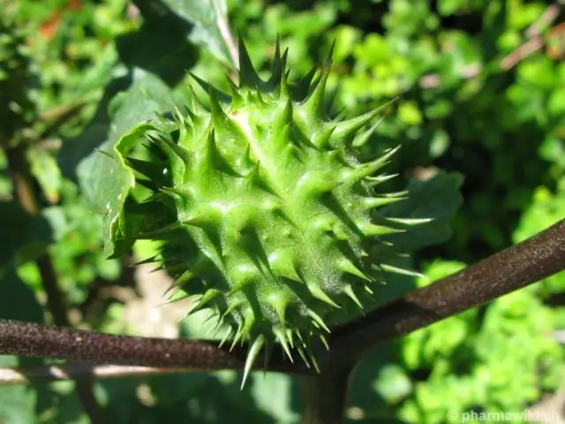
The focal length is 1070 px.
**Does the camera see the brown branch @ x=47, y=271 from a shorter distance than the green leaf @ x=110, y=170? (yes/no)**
no

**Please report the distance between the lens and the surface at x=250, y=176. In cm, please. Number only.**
16.5

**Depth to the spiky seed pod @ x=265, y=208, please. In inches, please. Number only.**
6.5

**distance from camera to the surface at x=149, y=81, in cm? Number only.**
21.8

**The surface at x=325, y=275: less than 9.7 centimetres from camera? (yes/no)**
no

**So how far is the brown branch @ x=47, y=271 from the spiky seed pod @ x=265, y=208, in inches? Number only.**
3.9

